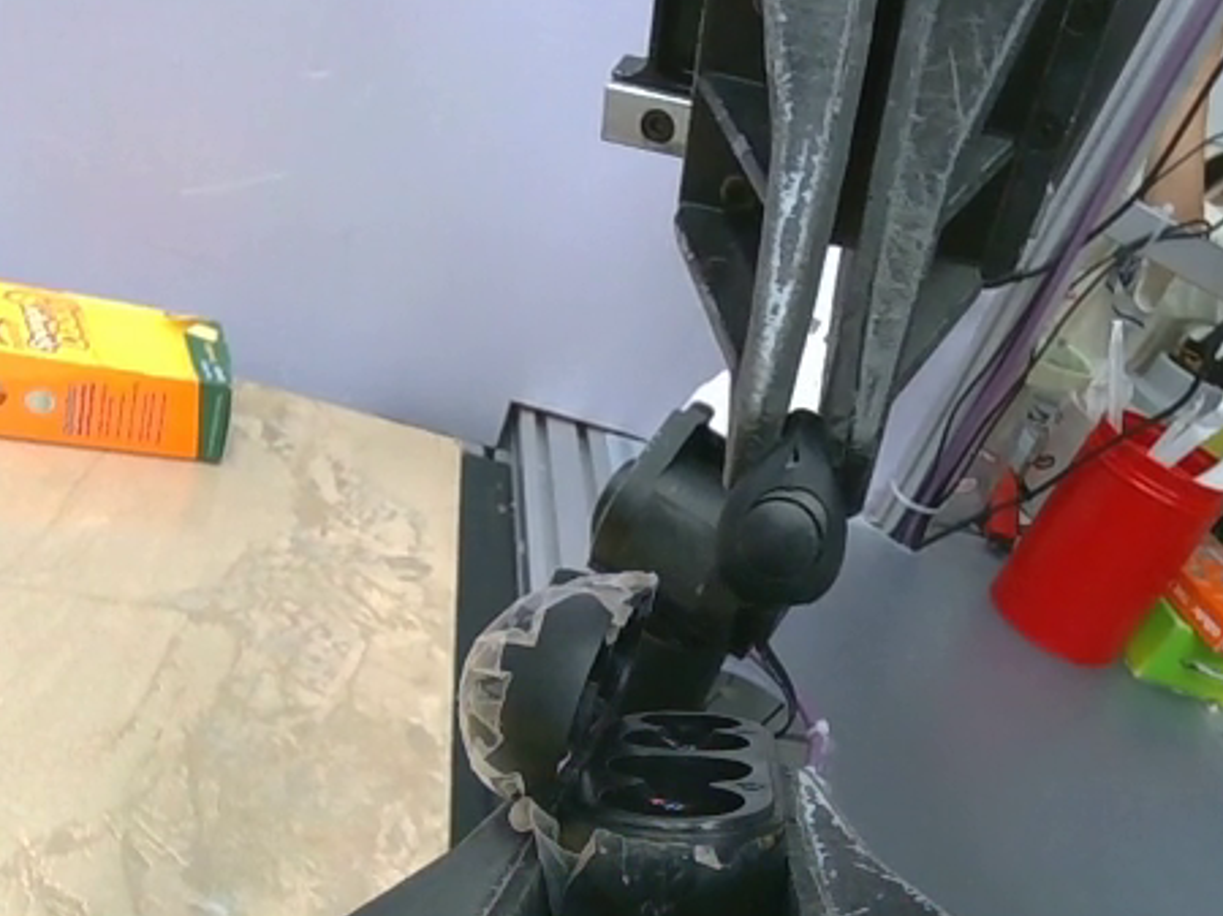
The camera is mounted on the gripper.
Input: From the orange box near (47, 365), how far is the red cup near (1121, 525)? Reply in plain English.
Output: Roughly 62.0 centimeters in a straight line.
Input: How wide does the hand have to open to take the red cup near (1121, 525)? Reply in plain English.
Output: It measures about 10.1 centimeters.
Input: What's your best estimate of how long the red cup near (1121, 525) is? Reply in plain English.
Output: Around 15.1 centimeters, longest side.
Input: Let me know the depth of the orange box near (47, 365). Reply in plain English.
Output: Around 48.5 centimeters.
